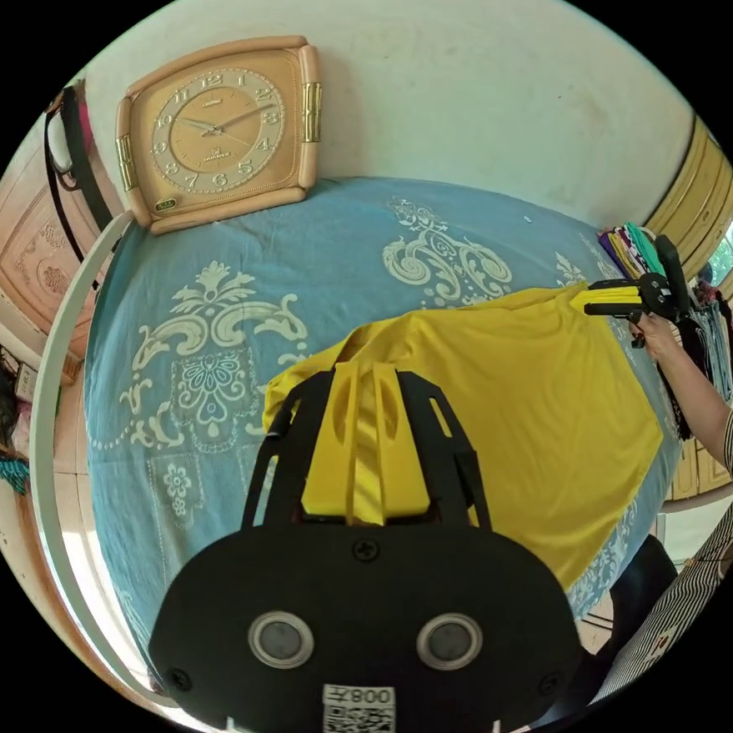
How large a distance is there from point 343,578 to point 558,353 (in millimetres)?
491

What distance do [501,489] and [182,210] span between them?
82.1 centimetres

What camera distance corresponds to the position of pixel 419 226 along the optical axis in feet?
1.51

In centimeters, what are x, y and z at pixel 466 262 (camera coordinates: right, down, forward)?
(20.4, -21.3, 42.8)

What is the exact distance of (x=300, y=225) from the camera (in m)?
0.42

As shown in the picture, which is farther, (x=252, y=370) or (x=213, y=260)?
(x=213, y=260)

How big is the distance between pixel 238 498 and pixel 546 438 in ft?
1.41

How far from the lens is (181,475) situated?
214mm

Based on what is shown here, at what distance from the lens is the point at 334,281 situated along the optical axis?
0.36 metres

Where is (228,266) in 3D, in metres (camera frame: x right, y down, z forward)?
(-0.246, -0.180, 0.355)

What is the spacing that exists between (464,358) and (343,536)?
1.036 feet

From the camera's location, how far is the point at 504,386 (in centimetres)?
31.4

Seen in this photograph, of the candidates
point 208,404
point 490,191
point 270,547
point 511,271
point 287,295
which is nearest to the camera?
point 270,547

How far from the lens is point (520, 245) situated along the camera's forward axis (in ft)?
1.63

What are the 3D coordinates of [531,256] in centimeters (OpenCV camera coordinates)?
(43.2, -29.0, 48.6)

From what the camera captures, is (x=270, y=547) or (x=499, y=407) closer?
(x=270, y=547)

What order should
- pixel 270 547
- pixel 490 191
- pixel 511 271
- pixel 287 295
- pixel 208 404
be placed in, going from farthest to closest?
pixel 490 191 > pixel 511 271 > pixel 287 295 > pixel 208 404 > pixel 270 547

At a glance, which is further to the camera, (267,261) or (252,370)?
(267,261)

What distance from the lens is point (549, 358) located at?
0.35m

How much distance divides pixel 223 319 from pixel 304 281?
142mm

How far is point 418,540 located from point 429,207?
2.152 feet

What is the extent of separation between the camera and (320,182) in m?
0.50

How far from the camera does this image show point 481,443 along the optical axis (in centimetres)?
27.4
